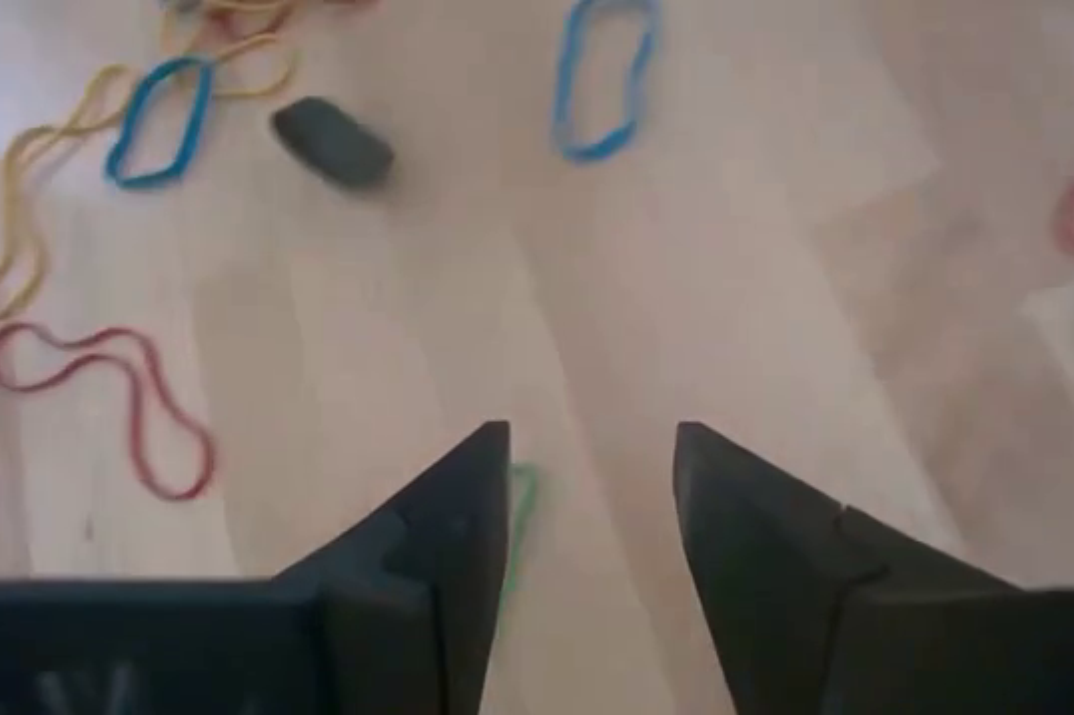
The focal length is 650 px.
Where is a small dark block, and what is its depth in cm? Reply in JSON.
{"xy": [338, 148], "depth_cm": 25.1}
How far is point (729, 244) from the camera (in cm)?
22.3
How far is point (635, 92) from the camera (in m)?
0.244
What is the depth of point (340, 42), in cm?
28.5
